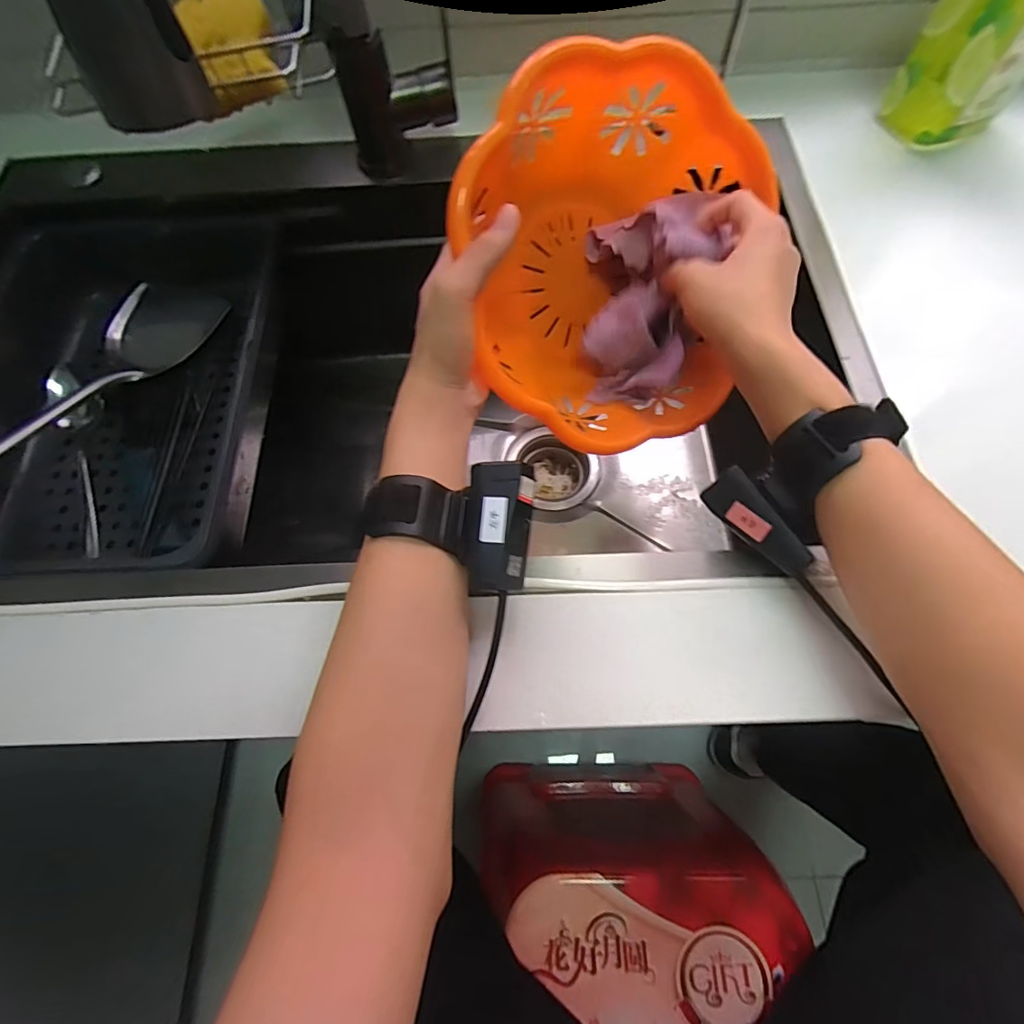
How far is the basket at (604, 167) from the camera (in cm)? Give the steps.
Edge pixels: (604, 38), (604, 456)
Actual size ≈ 30.6 cm
Size in the image = 456 - 38 = 418 px
Focal length ≈ 500 px
Depth = focal length × actual size / size in the image = 500 × 30.6 / 418 = 36.6 cm
